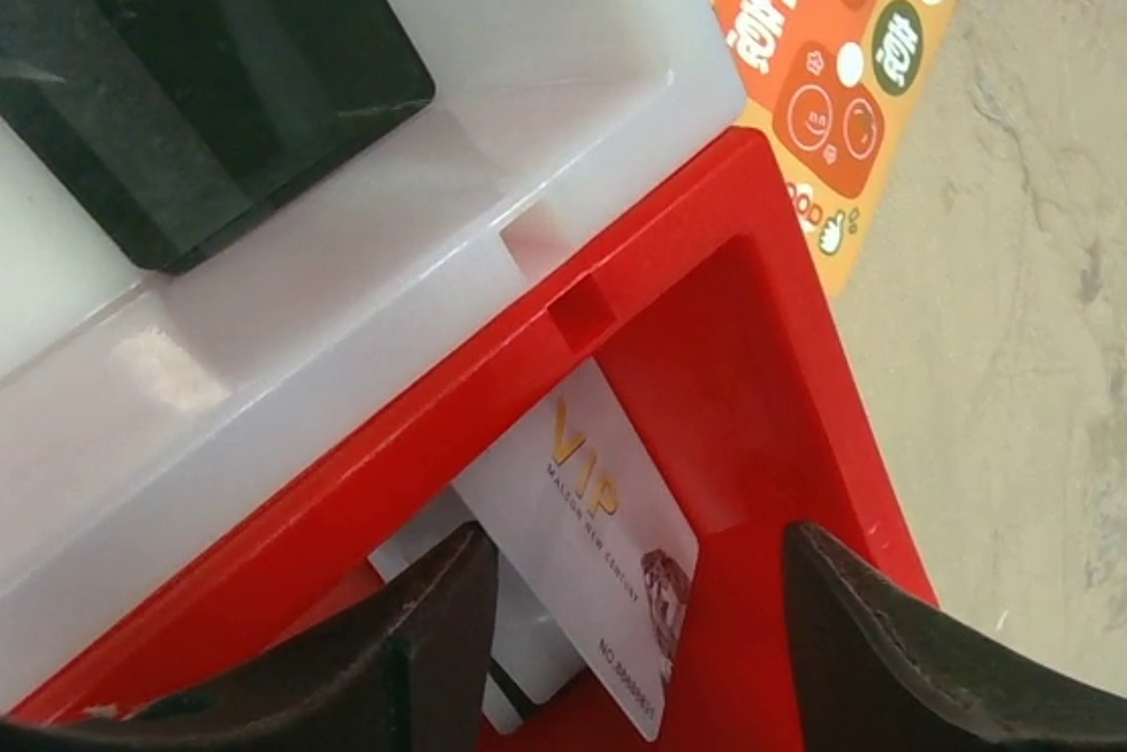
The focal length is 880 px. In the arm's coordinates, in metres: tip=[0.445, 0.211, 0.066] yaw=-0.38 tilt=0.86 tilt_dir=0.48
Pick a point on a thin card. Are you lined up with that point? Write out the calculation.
Thin card: at (568, 493)
Spot straight below the gripper: (567, 500)
Error right in the image: about 0.001 m
Error up in the image: about 0.000 m
Image right, in the arm's axes = (cos(yaw), sin(yaw)) = (cos(-0.38), sin(-0.38)) = (0.929, -0.371)
Image up, in the arm's axes = (-sin(yaw), cos(yaw)) = (0.371, 0.929)
Move = error right * image right + error up * image up = 0.001 * (0.929, -0.371) + 0.000 * (0.371, 0.929) = (0.001, 0.000) m
Goal = tip + move = (0.445, 0.211) + (0.001, 0.000) = (0.446, 0.211) m
Distance to move = sqrt(0.001^2 + 0.000^2) = 0.001 m
Lined up (within 0.02 m)? 0.001 < 0.02, so yes
